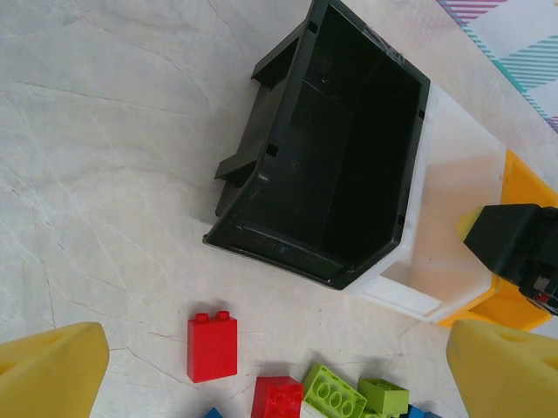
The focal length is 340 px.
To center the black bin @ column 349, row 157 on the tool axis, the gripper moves 6.9 cm right and 2.2 cm down.
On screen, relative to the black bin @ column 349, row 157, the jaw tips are lower.
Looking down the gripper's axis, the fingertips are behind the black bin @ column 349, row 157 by 23.5 cm.
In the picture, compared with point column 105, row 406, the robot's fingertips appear higher.
